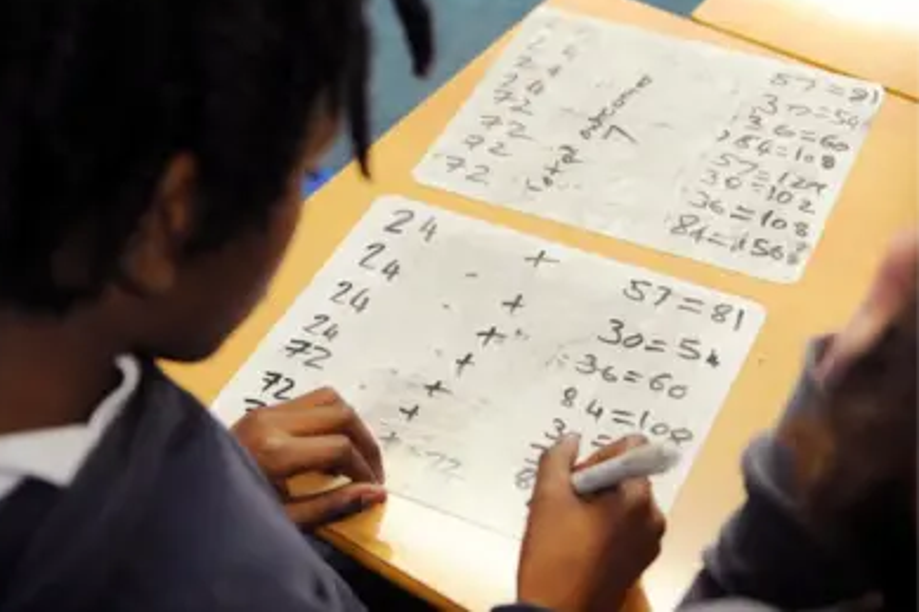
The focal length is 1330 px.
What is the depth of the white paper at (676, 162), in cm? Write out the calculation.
Edge pixels: (476, 86), (839, 186)
Physical size ~ 26.7 cm
Size in pixels = sqrt((839 - 476)**2 + (186 - 86)**2) = 377 px
Depth = focal length * physical size / size in pixels = 1330 * 26.7 / 377 = 94.2 cm
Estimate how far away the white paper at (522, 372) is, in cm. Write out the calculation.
Edge pixels: (283, 313), (702, 438)
Physical size ~ 26.1 cm
Size in pixels = sqrt((702 - 283)**2 + (438 - 313)**2) = 437 px
Depth = focal length * physical size / size in pixels = 1330 * 26.1 / 437 = 79.4 cm
